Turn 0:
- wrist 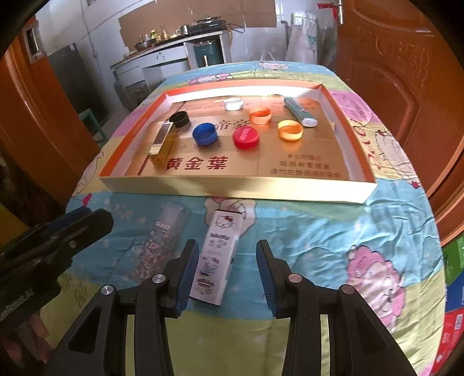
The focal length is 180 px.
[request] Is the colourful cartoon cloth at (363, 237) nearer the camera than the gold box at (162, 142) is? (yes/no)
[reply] yes
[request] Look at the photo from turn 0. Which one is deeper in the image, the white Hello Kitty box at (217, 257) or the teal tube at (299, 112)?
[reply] teal tube
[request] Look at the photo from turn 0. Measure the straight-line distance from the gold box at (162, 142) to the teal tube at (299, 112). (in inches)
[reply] 7.2
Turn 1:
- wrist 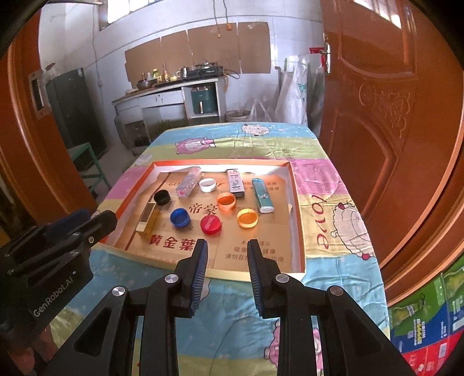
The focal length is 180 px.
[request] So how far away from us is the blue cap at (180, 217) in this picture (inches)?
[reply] 10.6
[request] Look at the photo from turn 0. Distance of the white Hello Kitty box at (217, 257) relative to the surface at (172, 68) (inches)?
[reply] 82.3
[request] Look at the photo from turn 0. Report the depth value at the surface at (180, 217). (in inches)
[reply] 6.0
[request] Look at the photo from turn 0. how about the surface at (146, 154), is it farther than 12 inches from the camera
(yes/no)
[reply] no
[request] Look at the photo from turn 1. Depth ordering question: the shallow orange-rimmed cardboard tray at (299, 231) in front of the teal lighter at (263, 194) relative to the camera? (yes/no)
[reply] yes
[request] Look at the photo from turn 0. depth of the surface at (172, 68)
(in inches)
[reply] 59.3
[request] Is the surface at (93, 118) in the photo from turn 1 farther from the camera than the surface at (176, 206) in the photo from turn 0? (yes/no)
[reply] yes
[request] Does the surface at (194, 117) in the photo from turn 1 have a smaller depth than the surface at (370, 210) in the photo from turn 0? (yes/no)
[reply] no
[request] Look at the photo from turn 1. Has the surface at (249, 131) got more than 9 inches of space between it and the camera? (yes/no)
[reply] yes
